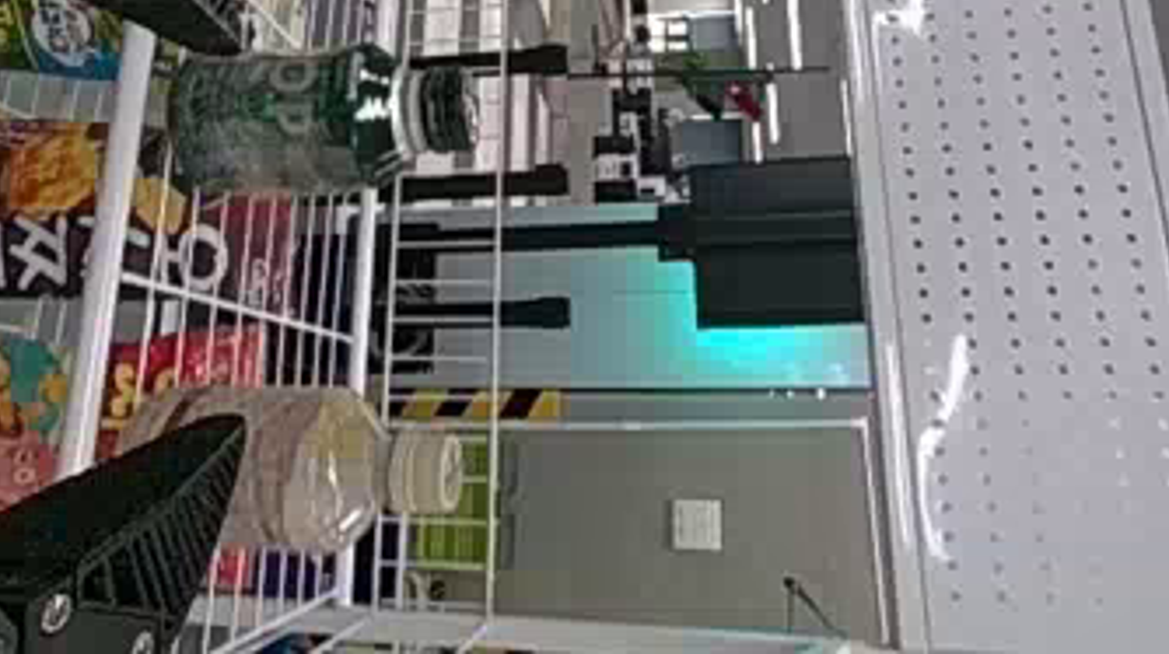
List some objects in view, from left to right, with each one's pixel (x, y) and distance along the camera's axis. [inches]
1. clear plastic bottle: [320, 466], 11.1 in
2. green bottle: [355, 117], 12.3 in

